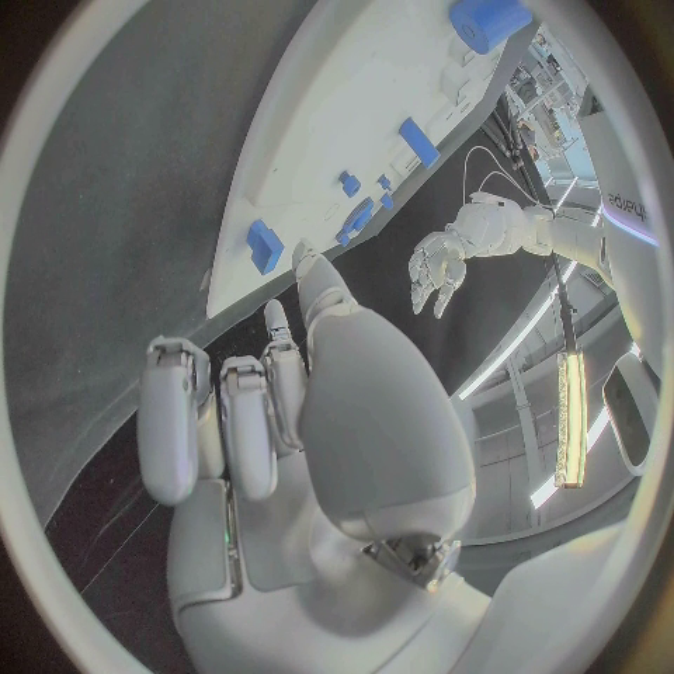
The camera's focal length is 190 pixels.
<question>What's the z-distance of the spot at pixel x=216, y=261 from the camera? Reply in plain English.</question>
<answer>Seen from the camera, the spot at pixel x=216, y=261 lies at a depth of 12.0 cm.</answer>
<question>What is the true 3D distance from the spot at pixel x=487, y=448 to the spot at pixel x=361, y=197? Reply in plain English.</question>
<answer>The Euclidean distance from the spot at pixel x=487, y=448 to the spot at pixel x=361, y=197 measures 329.3 cm.</answer>
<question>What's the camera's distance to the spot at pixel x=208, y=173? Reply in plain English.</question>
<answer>The spot at pixel x=208, y=173 sits 6.6 cm from the camera.</answer>
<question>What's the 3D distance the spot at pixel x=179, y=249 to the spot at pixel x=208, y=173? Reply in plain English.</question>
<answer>The spot at pixel x=179, y=249 and the spot at pixel x=208, y=173 are 4.1 cm apart.</answer>
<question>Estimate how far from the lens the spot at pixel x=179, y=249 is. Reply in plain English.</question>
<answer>Looking through the camera, the spot at pixel x=179, y=249 is about 8.4 cm away.</answer>
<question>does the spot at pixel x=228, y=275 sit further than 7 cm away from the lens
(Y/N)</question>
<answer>Y</answer>
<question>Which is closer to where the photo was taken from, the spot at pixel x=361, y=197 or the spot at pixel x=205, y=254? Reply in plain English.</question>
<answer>Between the spot at pixel x=205, y=254 and the spot at pixel x=361, y=197, the nearer to the camera turns out to be the spot at pixel x=205, y=254.</answer>
